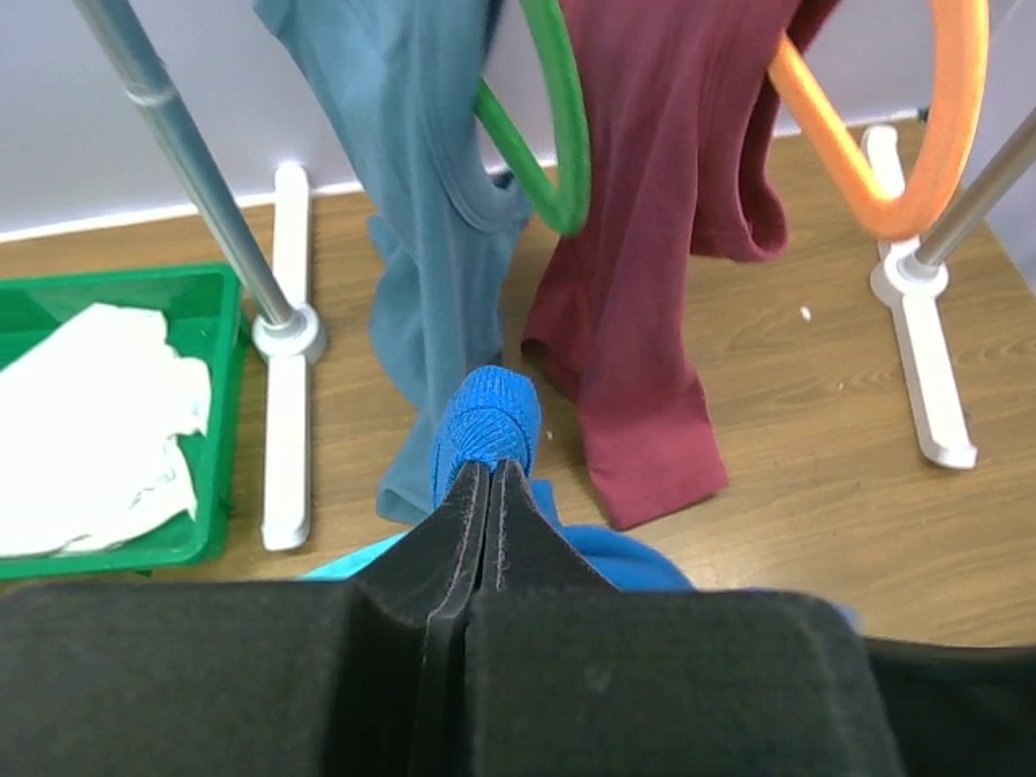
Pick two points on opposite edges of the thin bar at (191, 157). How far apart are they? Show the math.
True span ≈ 2.3 cm
Edge pixels: (173, 168), (208, 148)
Apparent span = sqrt((208 - 173)^2 + (168 - 148)^2) = 40 px
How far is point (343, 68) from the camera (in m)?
0.33
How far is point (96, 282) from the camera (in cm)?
52.0
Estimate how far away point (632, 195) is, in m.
0.31
